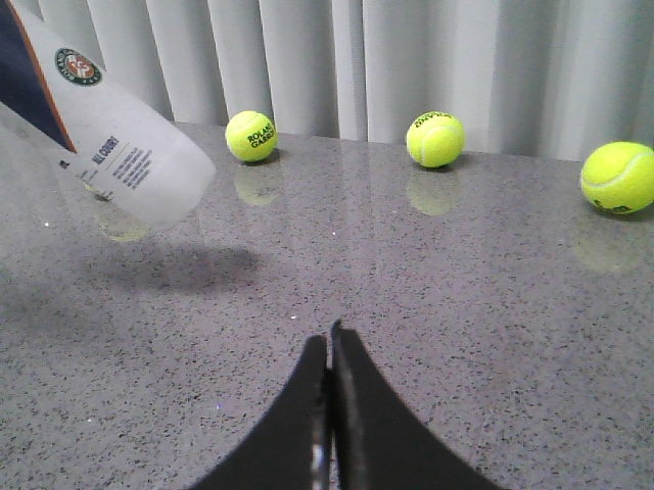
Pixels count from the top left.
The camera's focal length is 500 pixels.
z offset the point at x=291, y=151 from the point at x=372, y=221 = 20.8 centimetres
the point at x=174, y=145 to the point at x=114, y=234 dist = 21.6 centimetres
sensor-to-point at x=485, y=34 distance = 59.6 centimetres
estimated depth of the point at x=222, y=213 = 55.4 centimetres
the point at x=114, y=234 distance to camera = 53.1 centimetres
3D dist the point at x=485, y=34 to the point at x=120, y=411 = 54.6 centimetres
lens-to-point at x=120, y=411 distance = 31.5 centimetres
